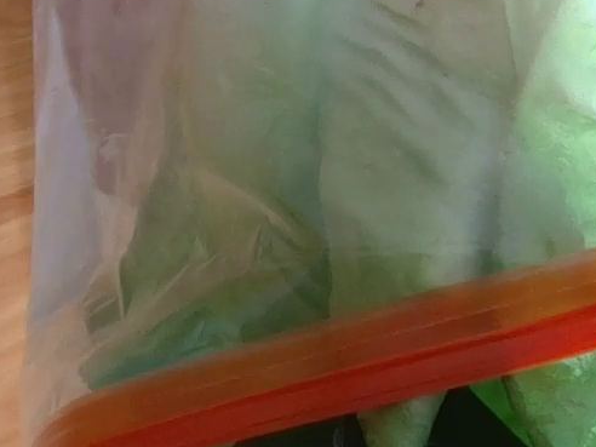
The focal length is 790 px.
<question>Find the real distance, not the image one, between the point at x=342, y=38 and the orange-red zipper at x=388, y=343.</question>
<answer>Just about 1.5 inches.</answer>
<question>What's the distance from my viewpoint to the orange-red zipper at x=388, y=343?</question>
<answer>3.5 inches or so.</answer>
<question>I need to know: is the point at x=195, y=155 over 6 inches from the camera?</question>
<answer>No</answer>
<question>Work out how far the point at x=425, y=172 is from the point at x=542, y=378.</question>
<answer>1.1 inches or so.</answer>
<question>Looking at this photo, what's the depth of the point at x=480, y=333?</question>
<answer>3.5 inches.</answer>
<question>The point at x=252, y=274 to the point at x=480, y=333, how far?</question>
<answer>~1.3 inches</answer>
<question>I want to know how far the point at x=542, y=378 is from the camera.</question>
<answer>The depth is 3.6 inches.</answer>
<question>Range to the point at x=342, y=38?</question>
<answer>Somewhere near 3.8 inches.</answer>
